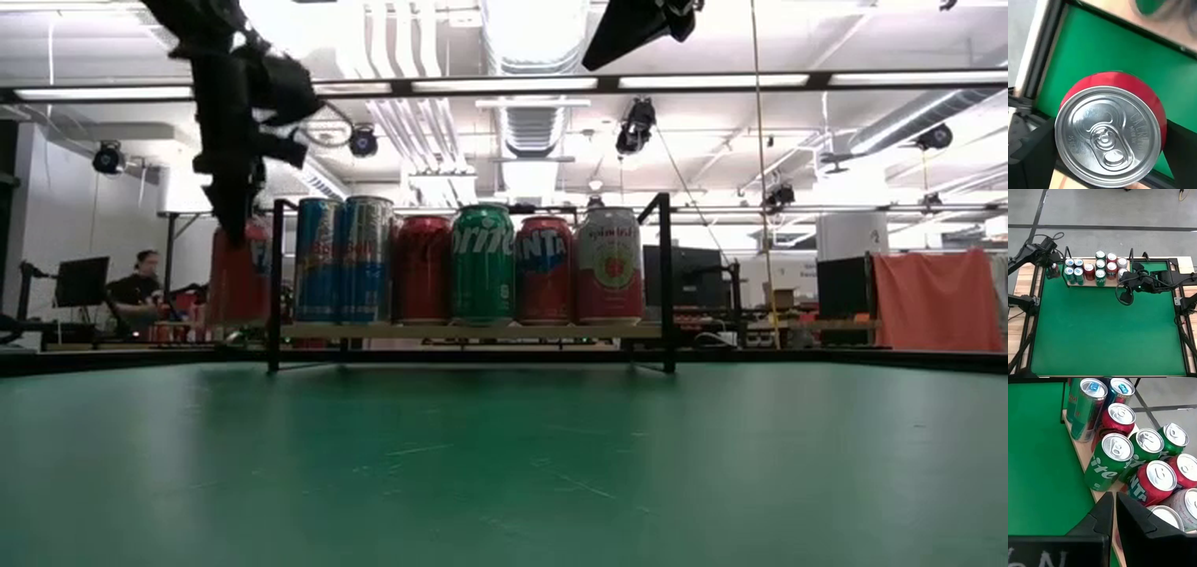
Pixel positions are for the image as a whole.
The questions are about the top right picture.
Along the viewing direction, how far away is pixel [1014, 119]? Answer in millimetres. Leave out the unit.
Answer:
263
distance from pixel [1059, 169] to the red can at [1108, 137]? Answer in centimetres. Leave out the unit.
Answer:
21.2
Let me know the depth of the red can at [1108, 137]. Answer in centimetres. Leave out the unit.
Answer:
8.7
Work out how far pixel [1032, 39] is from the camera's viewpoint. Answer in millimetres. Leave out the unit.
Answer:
244
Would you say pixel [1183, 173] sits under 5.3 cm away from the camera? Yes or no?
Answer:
No.
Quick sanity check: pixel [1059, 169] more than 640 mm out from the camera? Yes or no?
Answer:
No.
